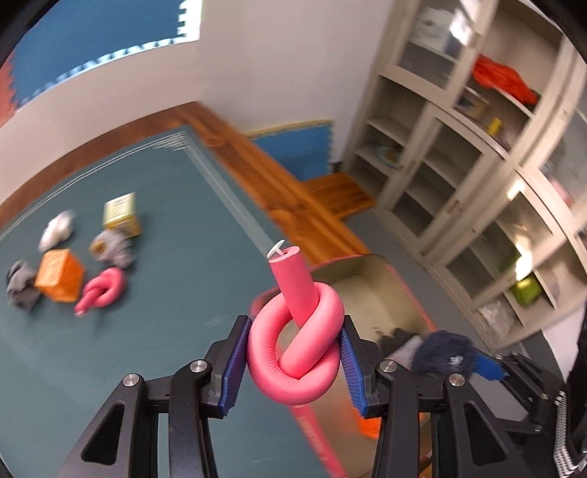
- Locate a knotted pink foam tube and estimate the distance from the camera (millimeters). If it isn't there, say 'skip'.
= [296, 347], 94 mm
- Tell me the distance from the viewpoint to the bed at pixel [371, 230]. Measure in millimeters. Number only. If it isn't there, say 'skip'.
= skip
